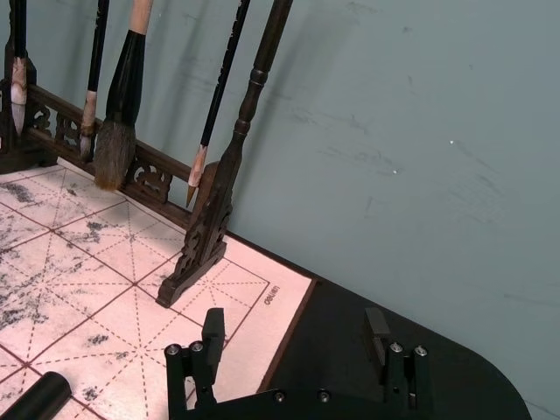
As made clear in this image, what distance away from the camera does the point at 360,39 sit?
0.341m

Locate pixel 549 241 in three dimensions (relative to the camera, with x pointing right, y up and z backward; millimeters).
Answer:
(282, -33, -353)

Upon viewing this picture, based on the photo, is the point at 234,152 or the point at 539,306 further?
the point at 539,306

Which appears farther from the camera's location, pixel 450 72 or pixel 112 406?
pixel 450 72

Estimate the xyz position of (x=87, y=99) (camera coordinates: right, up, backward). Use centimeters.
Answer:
(-16.9, 9.8, -30.3)

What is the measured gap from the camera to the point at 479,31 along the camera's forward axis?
0.313 metres

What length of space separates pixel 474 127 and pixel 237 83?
251 mm

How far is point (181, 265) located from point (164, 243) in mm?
88

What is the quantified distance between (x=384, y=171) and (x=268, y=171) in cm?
13.3

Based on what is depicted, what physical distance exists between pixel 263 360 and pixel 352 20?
328mm

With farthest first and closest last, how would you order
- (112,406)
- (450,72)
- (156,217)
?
(156,217)
(450,72)
(112,406)

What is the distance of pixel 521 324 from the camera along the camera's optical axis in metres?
0.391

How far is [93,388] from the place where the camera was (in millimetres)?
220

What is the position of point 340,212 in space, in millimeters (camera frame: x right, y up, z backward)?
(74, -3, -403)

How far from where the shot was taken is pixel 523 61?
0.312 meters

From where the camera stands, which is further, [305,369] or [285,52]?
[285,52]

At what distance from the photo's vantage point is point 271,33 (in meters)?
0.240

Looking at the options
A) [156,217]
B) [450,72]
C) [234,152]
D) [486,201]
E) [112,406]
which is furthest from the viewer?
[156,217]

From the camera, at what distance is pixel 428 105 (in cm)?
34.4

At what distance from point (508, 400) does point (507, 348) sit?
7.6 cm

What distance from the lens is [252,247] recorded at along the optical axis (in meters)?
0.425

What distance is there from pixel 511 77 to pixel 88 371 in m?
0.424

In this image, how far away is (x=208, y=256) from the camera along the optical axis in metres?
0.339
